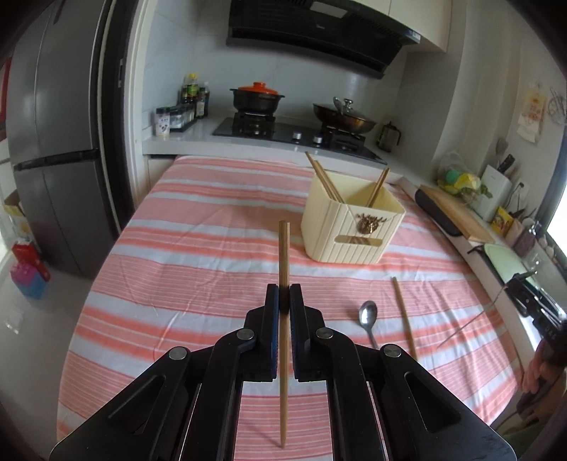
(1) How far off is the cream utensil holder located at (351,231) from the loose chopstick located at (404,316)?
Solution: Somewhere around 179mm.
(2) Tell me if the wooden chopstick located at (284,248) is farther away than the loose chopstick located at (404,316). (yes/no)
Solution: no
(3) Give me the direct distance from the wooden chopstick located at (284,248) to the pink-and-white striped cloth located at (198,255).
Solution: approx 244mm
(4) Can you estimate how far the surface at (179,239) is from the surface at (211,157)?
Solution: About 418mm apart.
(5) Depth reading at the cream utensil holder located at (351,231)?
Solution: About 351mm from the camera.
(6) What is the distance between the camera and the surface at (179,239)?
Solution: Depth: 365mm.
(7) How far is the pink-and-white striped cloth located at (198,255) from me, looking through this camera?
Solution: It's about 348mm away.
(8) Kindly provide the distance between the surface at (423,186) and the surface at (387,127).
Solution: About 624mm, straight-line.
